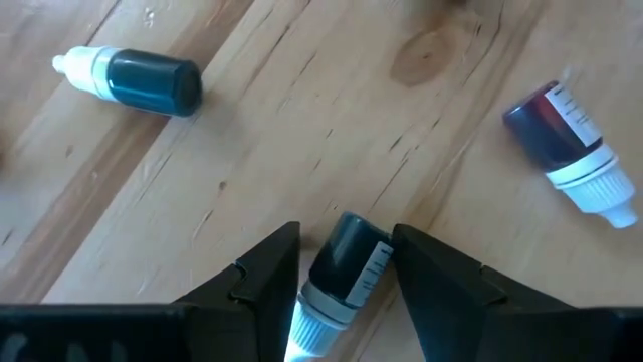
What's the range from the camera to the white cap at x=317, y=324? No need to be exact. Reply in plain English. The picture puts the white cap at x=317, y=324 at a depth of 9 centimetres.
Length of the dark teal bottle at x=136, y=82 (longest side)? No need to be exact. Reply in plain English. The maximum extent of the dark teal bottle at x=136, y=82 is roughly 5 centimetres.
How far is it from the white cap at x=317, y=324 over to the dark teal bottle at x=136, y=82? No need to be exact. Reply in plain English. A straight line from the white cap at x=317, y=324 to the dark teal bottle at x=136, y=82 would be 9 centimetres long.
